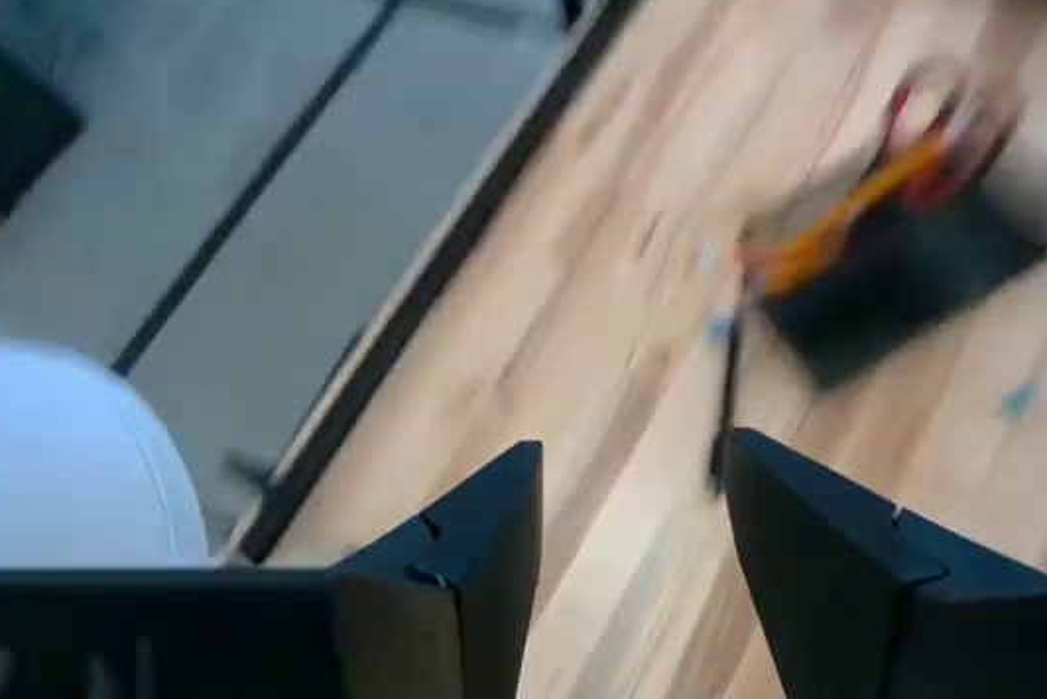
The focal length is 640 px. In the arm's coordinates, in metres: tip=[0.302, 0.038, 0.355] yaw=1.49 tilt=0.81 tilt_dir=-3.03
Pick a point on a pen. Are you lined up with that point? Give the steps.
Pen: at (723, 402)
Where the gripper would land if lowered straight down: (704, 602)
Error right in the picture ≈ 0.026 m
Error up in the picture ≈ 0.141 m
Picture right, in the arm's axes = (cos(yaw), sin(yaw)) = (cos(1.49), sin(1.49)) = (0.081, 0.997)
Picture up, in the arm's axes = (-sin(yaw), cos(yaw)) = (-0.997, 0.081)
Move = error right × picture right + error up × picture up = 0.026 × (0.081, 0.997) + 0.141 × (-0.997, 0.081) = (-0.138, 0.037) m
Target = tip + move = (0.302, 0.038) + (-0.138, 0.037) = (0.164, 0.075) m
Length of the move = √((-0.138)² + 0.037²) = 0.143 m
Lined up (within 0.02 m)? 0.143 ≥ 0.02, so no
